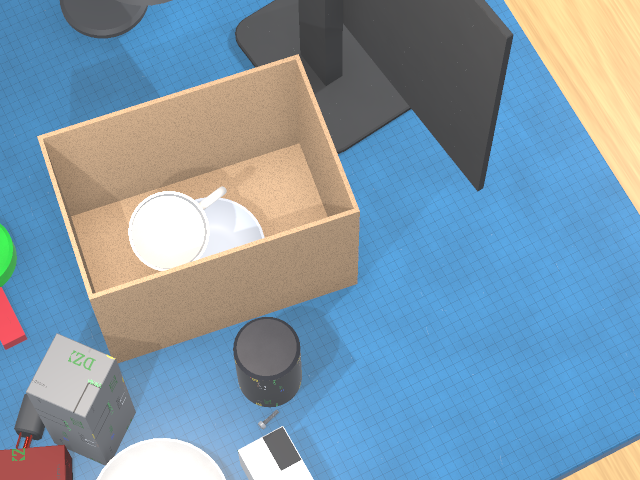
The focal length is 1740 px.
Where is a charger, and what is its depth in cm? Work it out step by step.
Position in the image: (28, 423)
Edge pixels: (16, 420), (44, 428)
Span in the image = sqrt((44 - 16)**2 + (428 - 420)**2) = 29 px
Actual span ~ 3.2 cm
Depth = focal length * actual span / span in the image = 1740 * 3.2 / 29 = 192.0 cm
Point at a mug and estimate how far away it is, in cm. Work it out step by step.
Position in the image: (170, 229)
Edge pixels: (129, 233), (208, 227)
Span in the image = sqrt((208 - 129)**2 + (233 - 227)**2) = 79 px
Actual span ~ 9.3 cm
Depth = focal length * actual span / span in the image = 1740 * 9.3 / 79 = 204.8 cm
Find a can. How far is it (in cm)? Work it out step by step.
Position in the image: (268, 361)
Edge pixels: (235, 363), (300, 360)
Span in the image = sqrt((300 - 235)**2 + (363 - 360)**2) = 65 px
Actual span ~ 7.1 cm
Depth = focal length * actual span / span in the image = 1740 * 7.1 / 65 = 190.1 cm
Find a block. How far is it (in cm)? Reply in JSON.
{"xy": [9, 324], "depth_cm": 201.6}
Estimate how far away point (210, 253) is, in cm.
205.8
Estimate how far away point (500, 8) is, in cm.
218.7
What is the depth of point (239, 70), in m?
2.157
